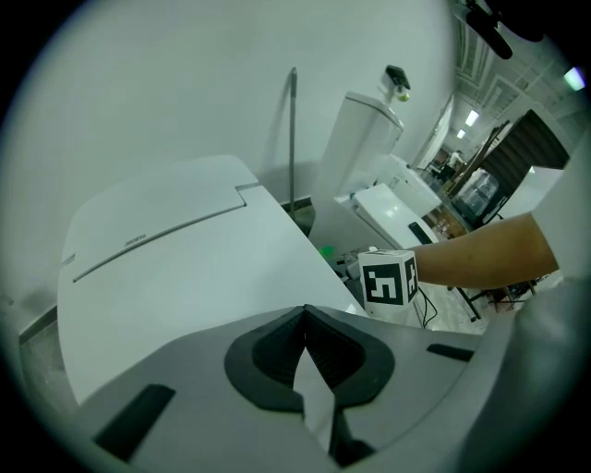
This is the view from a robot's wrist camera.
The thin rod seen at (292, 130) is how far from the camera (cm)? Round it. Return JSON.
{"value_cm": 49}
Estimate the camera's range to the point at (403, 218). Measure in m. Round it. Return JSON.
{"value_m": 0.46}
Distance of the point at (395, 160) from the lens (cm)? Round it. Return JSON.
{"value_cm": 105}
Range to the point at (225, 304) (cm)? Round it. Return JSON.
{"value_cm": 13}
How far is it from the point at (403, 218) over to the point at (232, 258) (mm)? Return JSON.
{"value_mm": 572}
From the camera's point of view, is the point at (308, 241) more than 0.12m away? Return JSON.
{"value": true}
